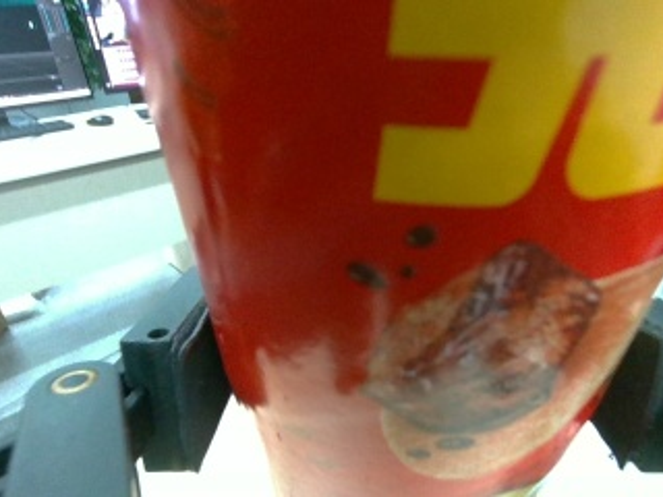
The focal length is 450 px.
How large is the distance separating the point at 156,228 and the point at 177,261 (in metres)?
0.538

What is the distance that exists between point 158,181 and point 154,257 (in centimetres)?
80.8

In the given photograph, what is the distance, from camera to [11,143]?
1451 millimetres

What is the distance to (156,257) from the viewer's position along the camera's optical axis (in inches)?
88.75

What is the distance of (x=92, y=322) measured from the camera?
1824 mm

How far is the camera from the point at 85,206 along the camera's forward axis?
4.709 ft

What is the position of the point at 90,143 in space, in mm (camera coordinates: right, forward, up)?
(-744, 1431, 324)

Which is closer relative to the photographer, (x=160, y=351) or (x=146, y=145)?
(x=160, y=351)

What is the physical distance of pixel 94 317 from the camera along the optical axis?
184.2 centimetres

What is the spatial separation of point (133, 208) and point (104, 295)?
656mm

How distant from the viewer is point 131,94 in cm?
182.4

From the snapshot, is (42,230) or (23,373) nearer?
(42,230)

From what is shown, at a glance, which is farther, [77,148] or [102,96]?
[102,96]

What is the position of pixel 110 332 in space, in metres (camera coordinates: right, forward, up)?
(-0.835, 1.754, -0.319)

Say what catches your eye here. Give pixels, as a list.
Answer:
- can [458, 208]

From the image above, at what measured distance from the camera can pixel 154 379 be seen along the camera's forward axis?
76 millimetres

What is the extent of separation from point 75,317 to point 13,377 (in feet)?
1.103

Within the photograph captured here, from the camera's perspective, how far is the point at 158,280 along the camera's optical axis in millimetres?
2069
